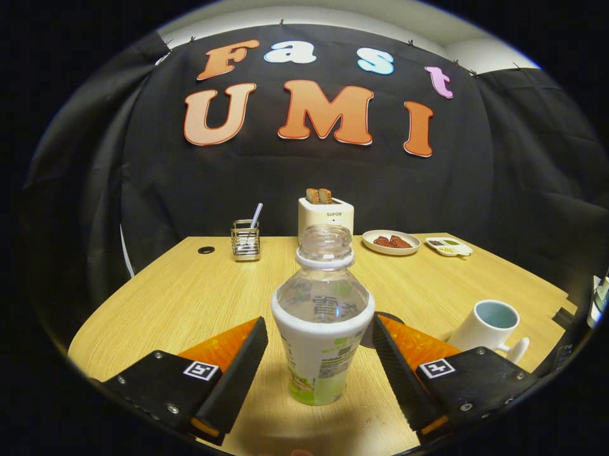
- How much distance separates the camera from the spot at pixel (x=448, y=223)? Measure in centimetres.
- 84 centimetres.
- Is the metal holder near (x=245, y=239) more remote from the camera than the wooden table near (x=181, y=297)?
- Yep.
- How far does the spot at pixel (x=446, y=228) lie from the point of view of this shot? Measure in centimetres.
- 84 centimetres.
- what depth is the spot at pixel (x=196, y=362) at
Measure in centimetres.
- 7 centimetres.
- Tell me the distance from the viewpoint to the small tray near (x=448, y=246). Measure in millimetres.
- 588 millimetres.
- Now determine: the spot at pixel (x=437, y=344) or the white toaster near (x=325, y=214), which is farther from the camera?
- The white toaster near (x=325, y=214).
